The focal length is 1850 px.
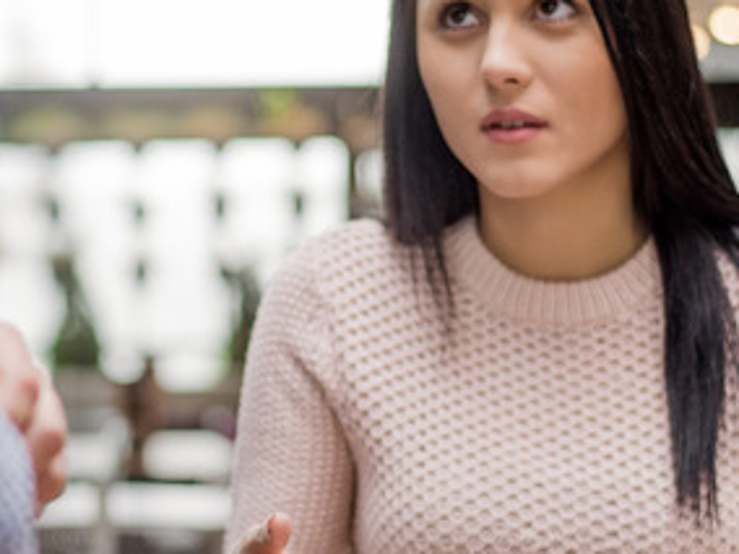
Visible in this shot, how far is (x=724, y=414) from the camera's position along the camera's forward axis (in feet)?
5.41

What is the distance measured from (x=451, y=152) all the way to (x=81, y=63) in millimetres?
11131

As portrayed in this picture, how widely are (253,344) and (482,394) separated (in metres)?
0.23

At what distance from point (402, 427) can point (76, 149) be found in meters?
11.1

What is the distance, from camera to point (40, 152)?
41.0ft

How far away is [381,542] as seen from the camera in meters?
1.63

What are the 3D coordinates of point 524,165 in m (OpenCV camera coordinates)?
(0.13, -0.10, 1.63)

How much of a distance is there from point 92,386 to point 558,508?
7687 mm

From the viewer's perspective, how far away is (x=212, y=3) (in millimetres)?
12786

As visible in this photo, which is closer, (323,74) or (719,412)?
(719,412)

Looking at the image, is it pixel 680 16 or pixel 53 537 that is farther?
pixel 53 537

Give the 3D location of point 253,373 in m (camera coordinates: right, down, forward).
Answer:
(-0.11, 0.09, 1.76)

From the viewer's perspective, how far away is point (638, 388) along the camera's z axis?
5.54ft

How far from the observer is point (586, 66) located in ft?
5.39

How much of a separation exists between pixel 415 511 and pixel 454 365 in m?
0.16

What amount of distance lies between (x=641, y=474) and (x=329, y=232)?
41 centimetres

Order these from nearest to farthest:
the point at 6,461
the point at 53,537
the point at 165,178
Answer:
1. the point at 6,461
2. the point at 53,537
3. the point at 165,178

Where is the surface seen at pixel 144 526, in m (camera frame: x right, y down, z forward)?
(-0.68, 0.76, 5.59)

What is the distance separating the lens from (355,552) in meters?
1.74

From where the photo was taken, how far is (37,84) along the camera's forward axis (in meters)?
12.6

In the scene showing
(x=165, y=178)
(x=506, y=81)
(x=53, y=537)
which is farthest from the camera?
(x=165, y=178)

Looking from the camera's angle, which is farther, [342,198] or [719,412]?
[342,198]

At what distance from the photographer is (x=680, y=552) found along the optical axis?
1591 mm
